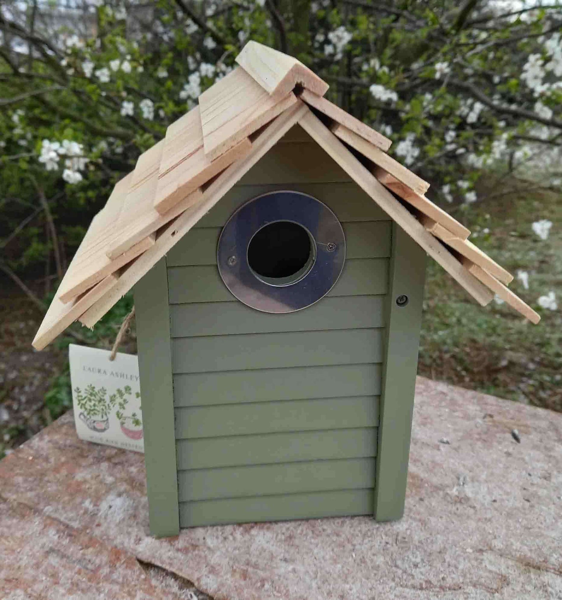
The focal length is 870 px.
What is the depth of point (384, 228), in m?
0.420
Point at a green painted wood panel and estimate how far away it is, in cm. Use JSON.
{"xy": [400, 376], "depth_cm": 44.6}
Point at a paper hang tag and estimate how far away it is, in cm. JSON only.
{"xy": [107, 397], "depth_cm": 52.7}
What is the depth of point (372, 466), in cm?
47.1
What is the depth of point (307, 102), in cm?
36.4
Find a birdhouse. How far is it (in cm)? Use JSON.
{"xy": [271, 301], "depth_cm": 42.5}
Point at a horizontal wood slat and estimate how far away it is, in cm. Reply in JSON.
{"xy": [217, 289], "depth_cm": 42.0}
